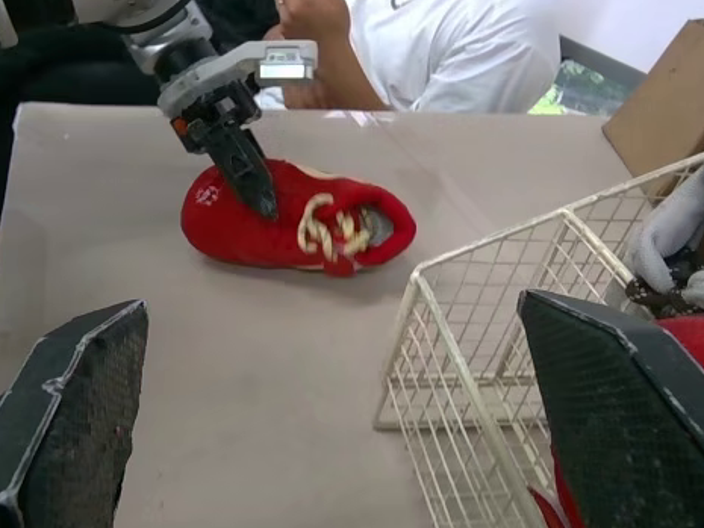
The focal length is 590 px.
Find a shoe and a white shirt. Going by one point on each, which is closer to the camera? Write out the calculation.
Shoe: pixel (339, 226), depth ≈ 40.1 cm
White shirt: pixel (468, 44), depth ≈ 81.2 cm
Comparison: 40.1 < 81.2
Closer: shoe
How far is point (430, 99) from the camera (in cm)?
83.7
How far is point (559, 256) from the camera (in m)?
0.279
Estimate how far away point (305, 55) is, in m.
0.402
